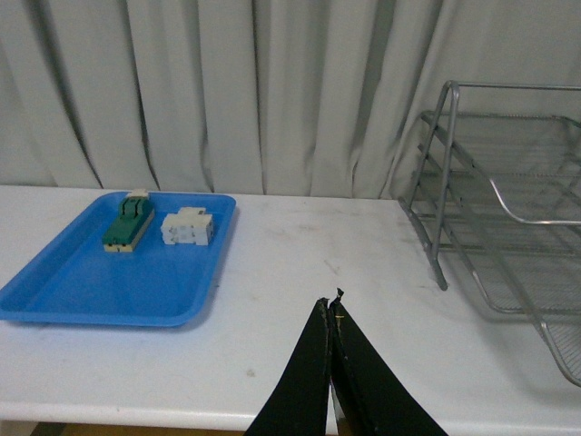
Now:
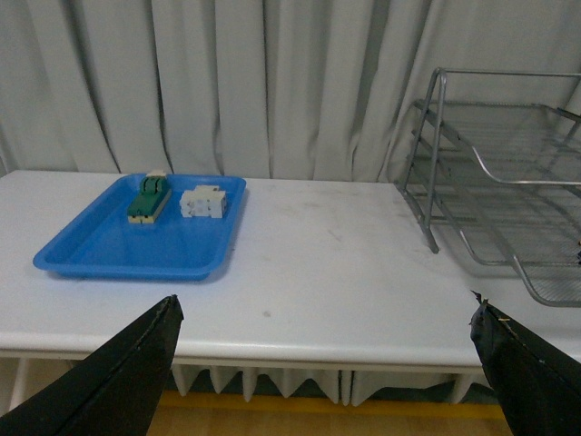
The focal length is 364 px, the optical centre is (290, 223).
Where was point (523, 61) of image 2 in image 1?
[545, 69]
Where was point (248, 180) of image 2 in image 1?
[239, 197]
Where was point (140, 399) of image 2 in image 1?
on the gripper
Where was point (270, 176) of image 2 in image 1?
[264, 192]
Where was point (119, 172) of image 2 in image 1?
[101, 187]
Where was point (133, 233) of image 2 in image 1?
[108, 267]
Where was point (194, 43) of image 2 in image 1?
[175, 49]
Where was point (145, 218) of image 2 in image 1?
[123, 246]
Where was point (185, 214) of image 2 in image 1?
[167, 241]
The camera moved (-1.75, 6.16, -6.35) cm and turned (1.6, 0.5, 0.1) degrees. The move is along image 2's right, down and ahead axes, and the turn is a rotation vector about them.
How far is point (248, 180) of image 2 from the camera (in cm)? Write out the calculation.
Same point in image 1: (239, 197)
Lens distortion: small
Corrected for the turn = (239, 197) rotated by (-1.6, -0.5, -0.1) degrees = (236, 207)
Disparity in y = 207 − 180 = 27 px
Pixels from centre = 207 − 223 = -16 px
Depth = (focal length × move down − pixels from centre × move ahead) / disparity = (364 × 6.16 − (-16) × (-6.35)) / 27 = (2242.24 − 101.6) / 27 = 2140.64 / 27 = 79.3 cm
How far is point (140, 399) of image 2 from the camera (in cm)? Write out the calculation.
Same point in image 1: it moves with the camera, so can't triangulate
Depth ≈ 8.0 cm
